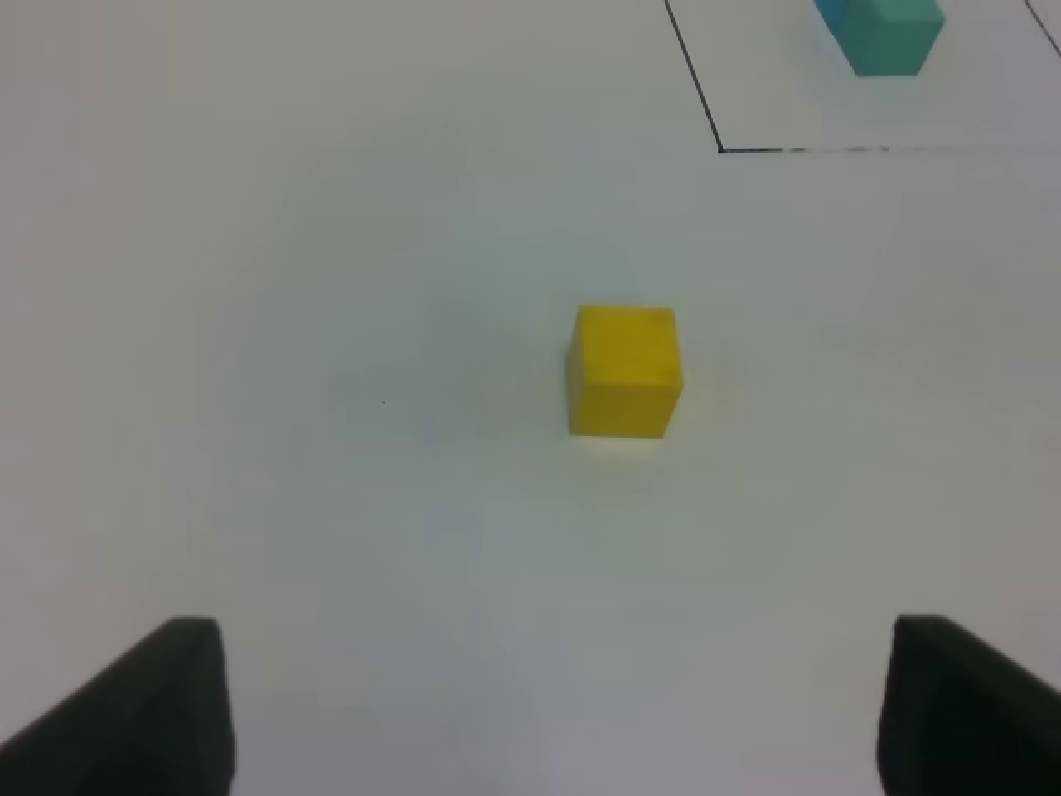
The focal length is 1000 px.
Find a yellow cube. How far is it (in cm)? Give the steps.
Pixel: (625, 370)
Endpoints: (625, 305), (625, 436)
Apparent span = 436 − 305 = 131 px
Physical span ≈ 5.4 cm
Distance = focal length × physical span ÷ apparent span = 1000 × 5.4 ÷ 131 = 41.2 cm
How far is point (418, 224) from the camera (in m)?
0.491
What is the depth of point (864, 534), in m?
0.404
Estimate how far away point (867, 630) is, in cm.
37.8
